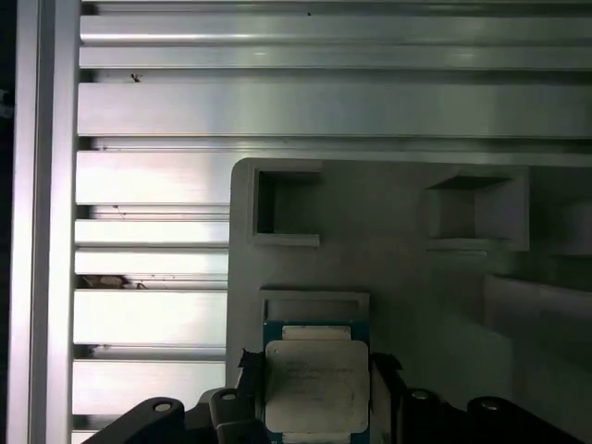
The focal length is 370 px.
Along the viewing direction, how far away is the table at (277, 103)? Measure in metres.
0.209 m
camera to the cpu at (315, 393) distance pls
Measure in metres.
0.149 m
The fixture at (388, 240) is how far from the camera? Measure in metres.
0.200 m
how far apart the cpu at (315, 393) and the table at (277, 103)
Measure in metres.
0.152 m
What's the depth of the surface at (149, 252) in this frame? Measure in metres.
0.208 m
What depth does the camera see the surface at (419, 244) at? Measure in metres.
0.199 m
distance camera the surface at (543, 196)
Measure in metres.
0.200 m
